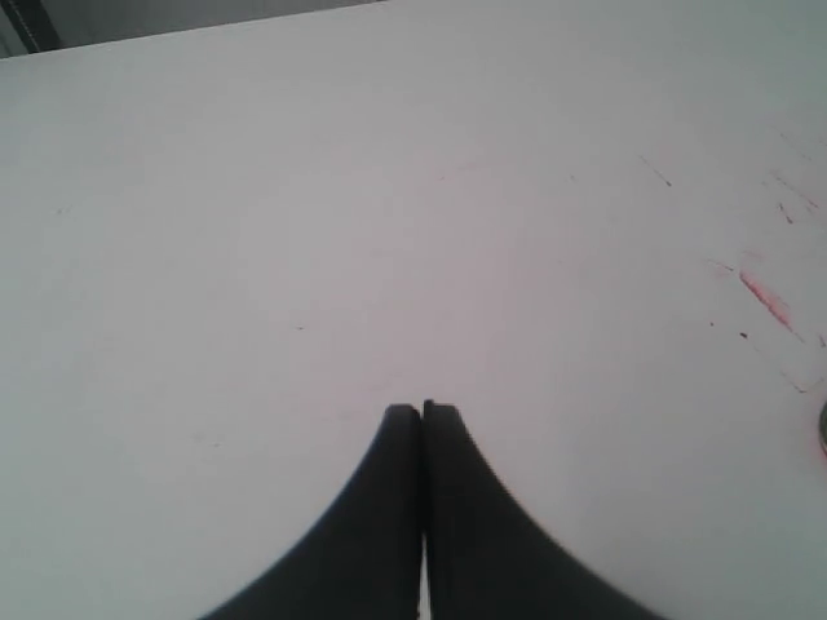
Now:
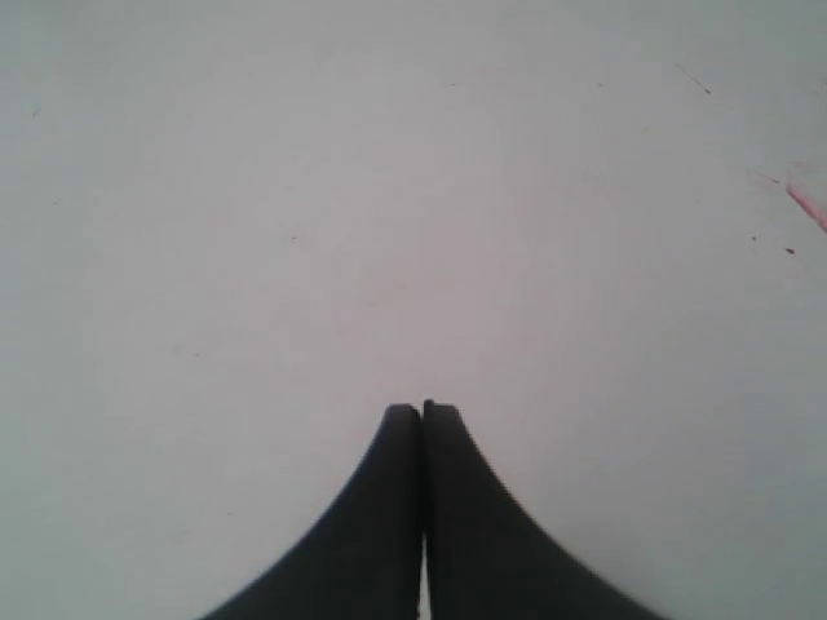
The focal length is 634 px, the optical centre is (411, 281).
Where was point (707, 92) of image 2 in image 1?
[668, 184]
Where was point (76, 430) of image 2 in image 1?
[110, 522]
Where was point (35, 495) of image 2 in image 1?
[75, 584]
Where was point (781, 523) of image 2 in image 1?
[738, 592]
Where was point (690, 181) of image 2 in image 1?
[654, 270]
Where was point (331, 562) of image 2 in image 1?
on the gripper
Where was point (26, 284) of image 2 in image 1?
[58, 383]
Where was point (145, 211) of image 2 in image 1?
[164, 308]
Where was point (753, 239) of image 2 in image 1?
[711, 324]
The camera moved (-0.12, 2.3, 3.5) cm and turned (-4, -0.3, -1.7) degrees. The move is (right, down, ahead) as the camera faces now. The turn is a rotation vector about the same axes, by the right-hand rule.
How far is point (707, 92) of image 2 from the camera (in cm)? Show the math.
Same point in image 1: (668, 184)
Lens distortion: small
Without the rotation = (668, 184) rotated by (4, 0.3, 1.7) degrees = (679, 146)
Disparity in y = 146 - 92 = 54 px
Pixels from centre = 146 - 281 = -135 px
Depth = (focal length * move down - pixels from centre * move ahead) / disparity = (634 * 2.3 - (-135) * 3.5) / 54 = (1458.2 - (-472.5)) / 54 = 1930.7 / 54 = 35.8 cm
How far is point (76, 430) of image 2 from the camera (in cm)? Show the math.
Same point in image 1: (110, 522)
Lens distortion: small
Without the rotation = (110, 522) rotated by (4, 0.3, 1.7) degrees = (115, 463)
Disparity in x = 115 - 76 = 39 px
Pixels from centre = 115 - 411 = -296 px
Depth = (focal length * move right - pixels from centre * move ahead) / disparity = (634 * (-0.12) - (-296) * 3.5) / 39 = (-76.08 - (-1036)) / 39 = 959.92 / 39 = 24.6 cm
